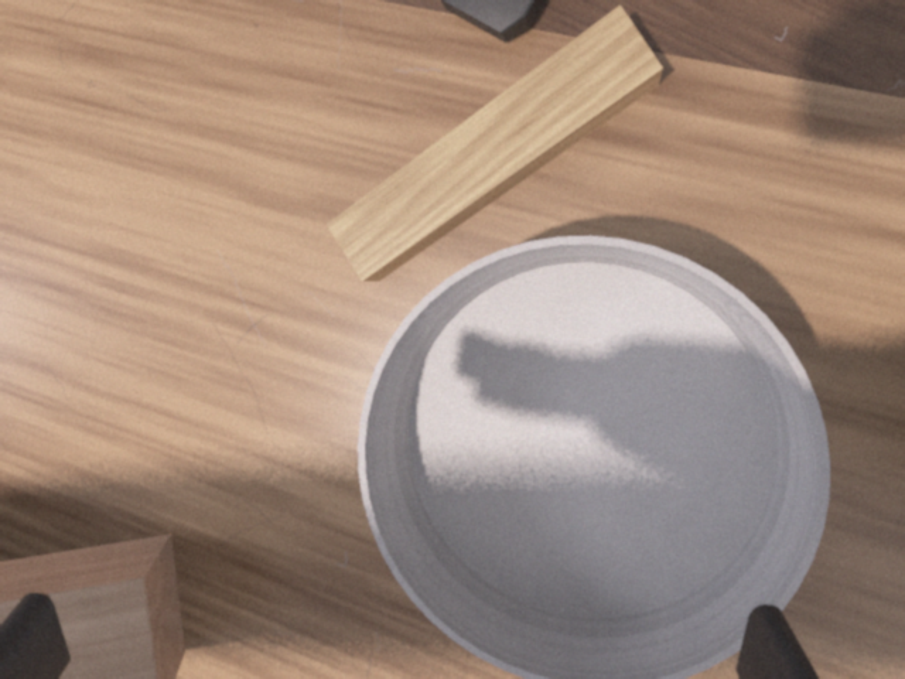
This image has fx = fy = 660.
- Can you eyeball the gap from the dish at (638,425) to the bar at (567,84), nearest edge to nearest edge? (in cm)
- Approx. 1.8 centimetres
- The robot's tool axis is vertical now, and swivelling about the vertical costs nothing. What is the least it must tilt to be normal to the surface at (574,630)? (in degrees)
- Approx. 81 degrees
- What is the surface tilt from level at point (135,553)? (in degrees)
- Approx. 90 degrees
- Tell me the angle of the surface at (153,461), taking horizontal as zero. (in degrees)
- Approx. 0 degrees
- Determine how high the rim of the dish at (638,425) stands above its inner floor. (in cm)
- Approx. 2.7 centimetres
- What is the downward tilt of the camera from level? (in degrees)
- Approx. 76 degrees
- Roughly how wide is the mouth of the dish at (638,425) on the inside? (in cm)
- Approx. 10.5 centimetres
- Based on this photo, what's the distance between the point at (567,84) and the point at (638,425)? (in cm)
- Approx. 9.1 centimetres
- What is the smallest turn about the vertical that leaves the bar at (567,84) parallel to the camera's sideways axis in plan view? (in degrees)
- Approx. 33 degrees
